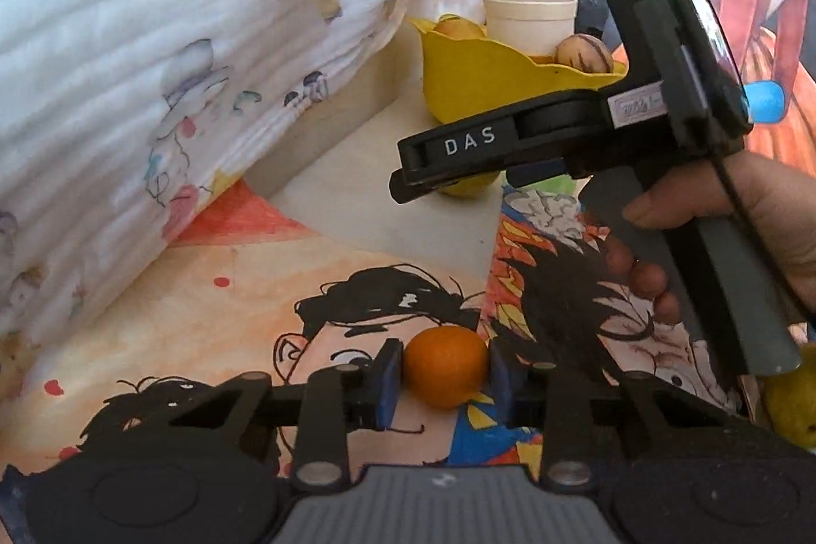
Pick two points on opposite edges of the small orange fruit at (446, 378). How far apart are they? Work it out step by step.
True size ~ 3.0 cm
Edges: (446, 325), (446, 411)
Apparent size = 411 - 325 = 86 px
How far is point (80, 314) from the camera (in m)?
0.094
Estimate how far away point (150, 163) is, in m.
0.110
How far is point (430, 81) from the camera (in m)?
0.355
